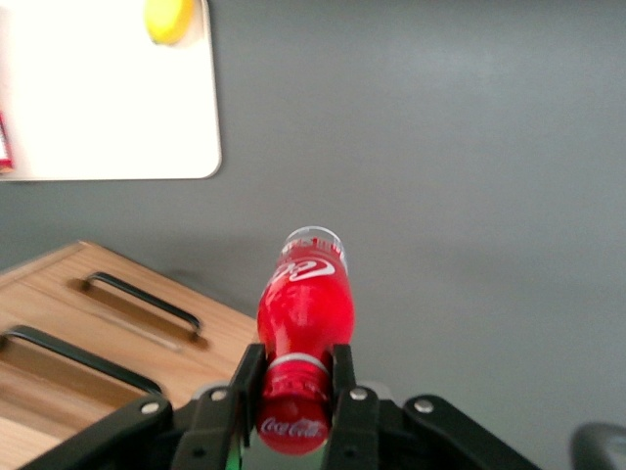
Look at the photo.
**How far is the bottle located at (305, 304) from where the picture was taken?
A) 419 mm
B) 167 mm
C) 662 mm
D) 264 mm**
B

**Range to pixel (397, 174)?
A) 2696 mm
B) 590 mm
C) 1261 mm
D) 276 mm**
B

**Looking at this photo, what's the depth of pixel (354, 87)?
A) 315 mm
B) 555 mm
C) 101 mm
D) 178 mm**
B

**Camera distance of pixel (387, 91)?
A) 358 mm
B) 557 mm
C) 230 mm**
B

**How far away does pixel (455, 103) sit from the point where this was shot?
A) 282 mm
B) 2224 mm
C) 562 mm
D) 1118 mm**
C

**The bottle located at (305, 304) and pixel (397, 174): distance?
A) 868 mm
B) 1639 mm
C) 460 mm**
C

**Please give distance of pixel (158, 138) from pixel (455, 103).
A) 825 mm
B) 450 mm
C) 2770 mm
D) 1511 mm**
B

**How far apart are pixel (387, 91) and pixel (228, 323) in real space, point to point?
A) 137 mm
B) 77 mm
C) 428 mm
D) 242 mm**
C

